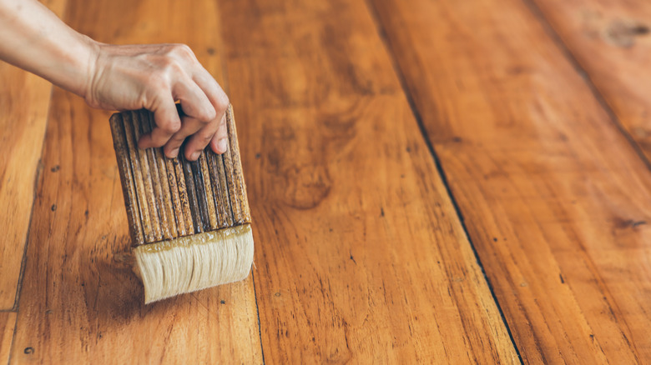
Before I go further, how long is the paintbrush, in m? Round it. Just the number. 0.16
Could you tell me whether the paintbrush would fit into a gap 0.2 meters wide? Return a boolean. true
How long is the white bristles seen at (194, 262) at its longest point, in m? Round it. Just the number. 0.10
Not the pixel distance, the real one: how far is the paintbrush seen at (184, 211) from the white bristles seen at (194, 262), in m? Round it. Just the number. 0.05
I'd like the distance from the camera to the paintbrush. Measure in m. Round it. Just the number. 0.74
